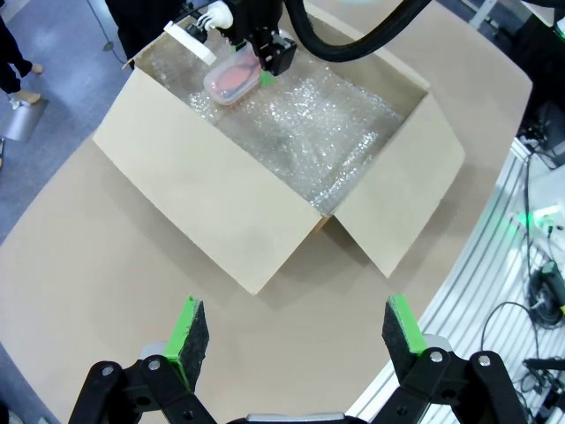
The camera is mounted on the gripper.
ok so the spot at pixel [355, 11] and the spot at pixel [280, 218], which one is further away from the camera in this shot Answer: the spot at pixel [355, 11]
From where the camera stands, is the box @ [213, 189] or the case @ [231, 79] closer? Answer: the box
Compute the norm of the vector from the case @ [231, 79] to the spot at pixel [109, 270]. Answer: about 34.8 centimetres
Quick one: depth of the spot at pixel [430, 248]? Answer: about 46.2 centimetres
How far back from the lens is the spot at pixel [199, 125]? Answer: about 37.8 centimetres
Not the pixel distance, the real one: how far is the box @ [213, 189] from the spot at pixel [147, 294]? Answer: about 18.2 centimetres
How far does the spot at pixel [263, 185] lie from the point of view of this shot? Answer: about 36.5 centimetres
